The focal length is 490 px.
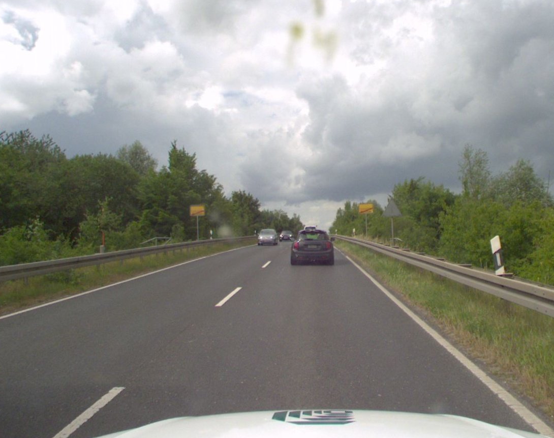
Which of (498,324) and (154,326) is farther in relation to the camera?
(154,326)

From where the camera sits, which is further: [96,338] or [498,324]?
[96,338]

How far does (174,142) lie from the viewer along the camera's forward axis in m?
45.3

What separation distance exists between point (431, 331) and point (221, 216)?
50245 mm

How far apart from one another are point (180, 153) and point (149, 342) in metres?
40.0

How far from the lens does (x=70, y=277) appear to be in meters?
13.0

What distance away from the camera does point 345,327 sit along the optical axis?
7360mm

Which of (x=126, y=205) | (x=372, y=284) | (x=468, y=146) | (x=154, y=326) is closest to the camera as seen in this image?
(x=154, y=326)

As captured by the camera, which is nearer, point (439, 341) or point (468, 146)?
point (439, 341)

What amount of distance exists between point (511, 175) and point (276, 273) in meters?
21.1

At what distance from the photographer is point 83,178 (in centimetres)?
3811

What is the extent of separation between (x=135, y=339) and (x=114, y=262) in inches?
455

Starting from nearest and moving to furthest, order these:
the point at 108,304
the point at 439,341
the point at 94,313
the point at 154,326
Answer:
the point at 439,341
the point at 154,326
the point at 94,313
the point at 108,304

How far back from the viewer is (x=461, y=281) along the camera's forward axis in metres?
8.48

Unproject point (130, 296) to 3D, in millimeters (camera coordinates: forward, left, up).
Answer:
(11278, 3258, -1735)

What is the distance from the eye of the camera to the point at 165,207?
4190cm

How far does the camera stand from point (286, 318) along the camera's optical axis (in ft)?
27.0

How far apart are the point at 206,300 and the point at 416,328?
15.8 feet

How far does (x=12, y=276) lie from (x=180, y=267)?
46.8 feet

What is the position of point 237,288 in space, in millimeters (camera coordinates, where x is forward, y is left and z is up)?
(12395, 949, -1723)

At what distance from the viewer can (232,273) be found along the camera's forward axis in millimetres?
16485

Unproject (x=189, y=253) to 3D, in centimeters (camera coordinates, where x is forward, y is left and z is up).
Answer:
(2602, 446, -177)

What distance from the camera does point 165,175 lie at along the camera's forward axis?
38634 millimetres
